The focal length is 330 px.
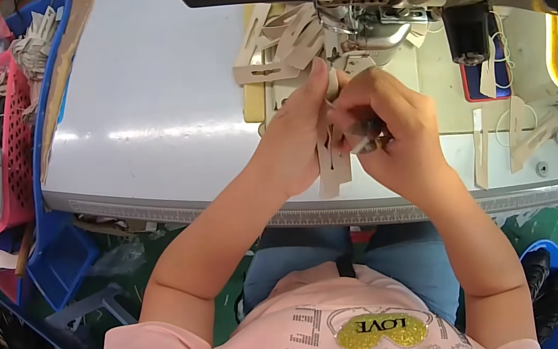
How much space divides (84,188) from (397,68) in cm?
52.4

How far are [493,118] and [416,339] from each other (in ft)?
1.045

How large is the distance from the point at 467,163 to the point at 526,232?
36.48 inches

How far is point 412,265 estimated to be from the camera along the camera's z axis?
528 mm

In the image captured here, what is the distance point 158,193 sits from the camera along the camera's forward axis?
464 millimetres

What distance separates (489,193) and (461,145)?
8.0 cm

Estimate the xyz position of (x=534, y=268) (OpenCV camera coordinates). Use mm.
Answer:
(858, 361, 841)

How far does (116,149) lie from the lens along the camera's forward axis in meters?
0.477

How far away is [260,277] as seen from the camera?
572 millimetres

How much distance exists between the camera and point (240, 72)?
1.460 ft

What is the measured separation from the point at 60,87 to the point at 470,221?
668 mm

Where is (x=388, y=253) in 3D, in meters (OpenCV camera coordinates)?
(0.195, 0.147, 0.562)

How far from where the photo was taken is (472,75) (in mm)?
379

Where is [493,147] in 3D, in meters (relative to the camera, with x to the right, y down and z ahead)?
(0.298, -0.028, 0.387)

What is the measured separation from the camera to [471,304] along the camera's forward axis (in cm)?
32.7

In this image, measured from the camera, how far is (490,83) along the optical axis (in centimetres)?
37.3

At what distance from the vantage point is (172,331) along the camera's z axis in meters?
0.272

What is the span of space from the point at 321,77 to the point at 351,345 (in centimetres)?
22.6
